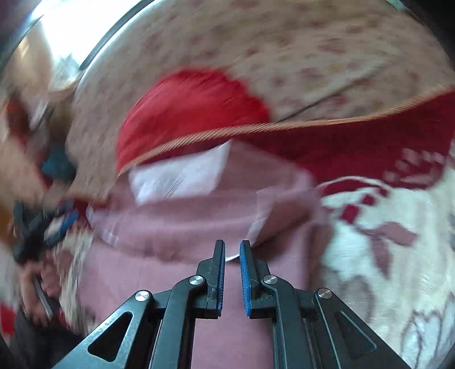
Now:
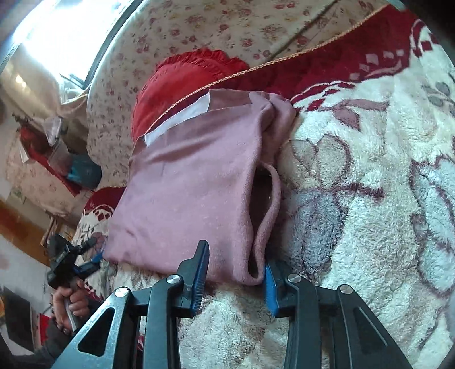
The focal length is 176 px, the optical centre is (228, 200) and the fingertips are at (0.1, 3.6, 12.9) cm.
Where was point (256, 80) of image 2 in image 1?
[284, 145]
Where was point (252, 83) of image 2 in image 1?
[278, 146]
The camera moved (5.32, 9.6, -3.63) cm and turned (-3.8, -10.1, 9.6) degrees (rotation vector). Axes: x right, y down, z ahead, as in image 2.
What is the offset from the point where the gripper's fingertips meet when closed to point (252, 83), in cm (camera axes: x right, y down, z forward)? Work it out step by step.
In image 1: (278, 146)
Lens distortion: noticeable, but triangulation still works here
Corrected for the turn = (278, 146) rotated by (3.8, 10.1, -9.6) degrees = (303, 118)
Parallax in x = 303 - 252 = 51 px
Pixels from centre = 303 - 228 = 75 px
Depth = (focal length × move right - pixels from centre × move ahead) / parallax = (176 × 5.32 - 75 × (-3.63)) / 51 = (936.32 - (-272.25)) / 51 = 1208.57 / 51 = 23.7 cm
Right of the camera ≈ 3.9 cm
Down from the camera ≈ -19.1 cm
Offset = (right, down, depth) - fingertips = (3.9, -19.1, 23.7) - (0.1, 3.6, 12.9) = (3.8, -22.7, 10.8) cm
Is that point where the fingertips would close? no
